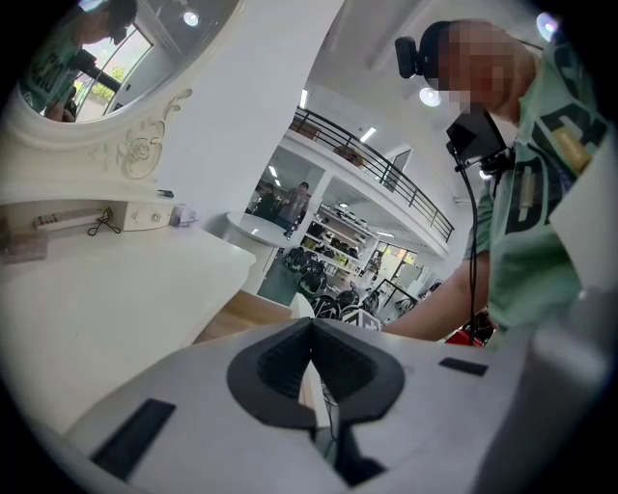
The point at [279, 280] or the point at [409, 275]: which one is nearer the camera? the point at [279, 280]
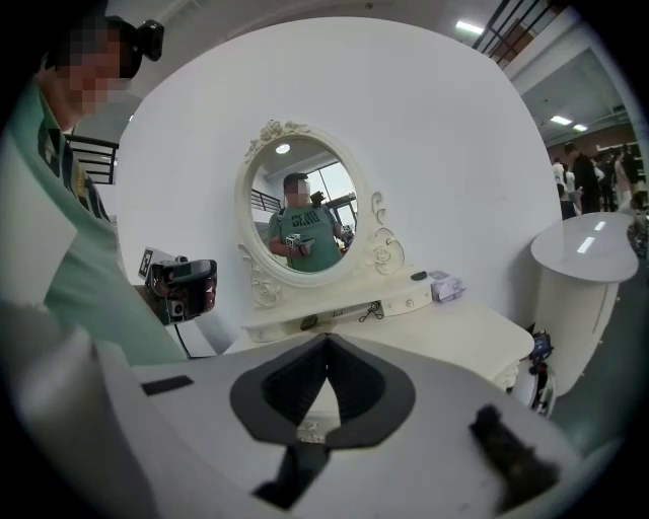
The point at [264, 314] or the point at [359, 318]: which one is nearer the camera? the point at [359, 318]
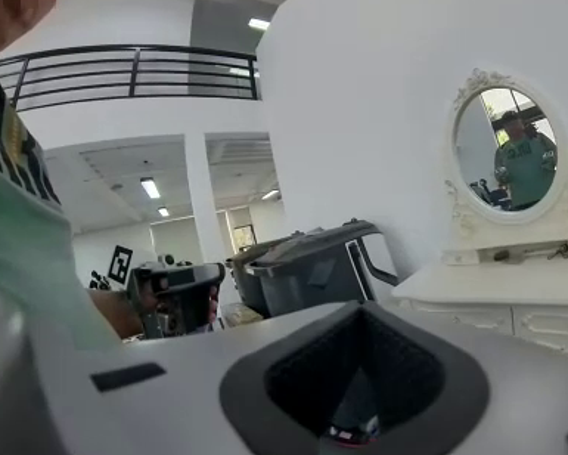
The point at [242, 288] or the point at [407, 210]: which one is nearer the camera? the point at [407, 210]
